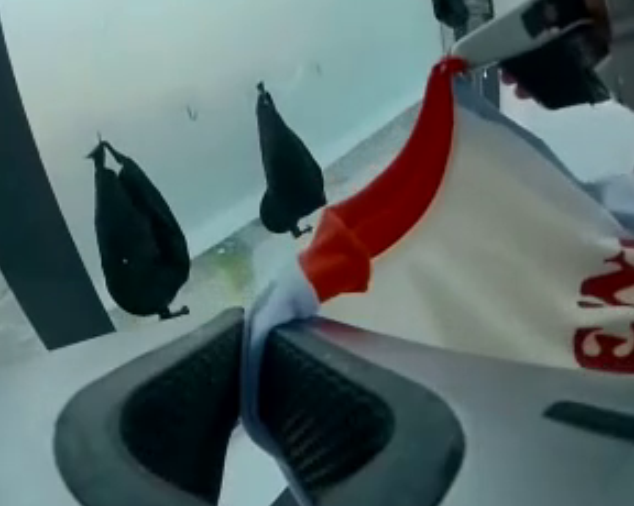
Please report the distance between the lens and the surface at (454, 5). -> 1.168 m
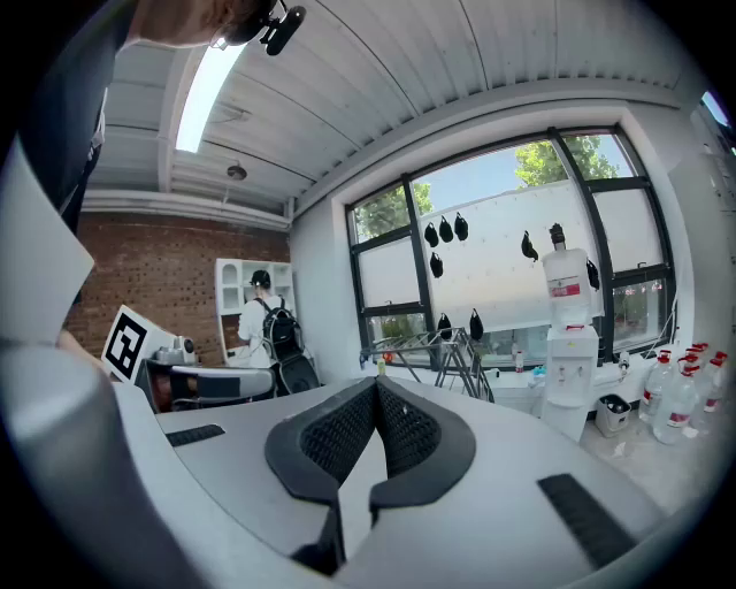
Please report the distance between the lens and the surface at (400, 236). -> 1.847 m
